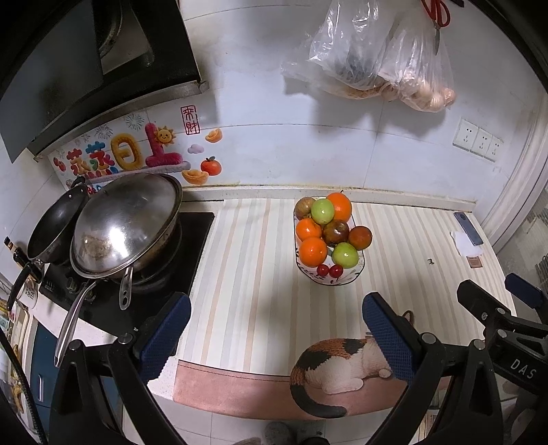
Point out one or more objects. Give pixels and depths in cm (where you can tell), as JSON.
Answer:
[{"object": "white patterned bowl", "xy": [353, 274], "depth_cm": 43.2}, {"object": "black pan", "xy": [54, 222]}, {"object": "lidded wok", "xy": [127, 226], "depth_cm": 33.6}]

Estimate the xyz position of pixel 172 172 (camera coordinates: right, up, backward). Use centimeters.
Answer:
(-32.3, 18.7, -58.6)

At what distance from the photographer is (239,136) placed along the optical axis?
49.6cm

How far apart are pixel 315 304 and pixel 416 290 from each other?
0.865 ft

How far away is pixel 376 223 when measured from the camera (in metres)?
0.561

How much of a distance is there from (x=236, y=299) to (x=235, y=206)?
0.961 feet

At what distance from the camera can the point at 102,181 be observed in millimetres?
597

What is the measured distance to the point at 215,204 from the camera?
2.071 feet

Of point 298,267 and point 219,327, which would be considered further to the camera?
point 298,267

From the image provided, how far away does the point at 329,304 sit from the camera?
415mm

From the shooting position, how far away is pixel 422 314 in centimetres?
37.4

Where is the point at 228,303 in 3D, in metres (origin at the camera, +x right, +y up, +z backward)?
(-0.100, -0.153, -0.426)

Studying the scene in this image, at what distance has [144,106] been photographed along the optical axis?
1.093 feet

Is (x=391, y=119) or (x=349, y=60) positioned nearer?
(x=349, y=60)

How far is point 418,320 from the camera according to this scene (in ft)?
1.205

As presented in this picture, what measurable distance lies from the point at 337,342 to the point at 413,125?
559mm

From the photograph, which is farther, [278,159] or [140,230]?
[278,159]

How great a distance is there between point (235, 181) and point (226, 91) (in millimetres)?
277
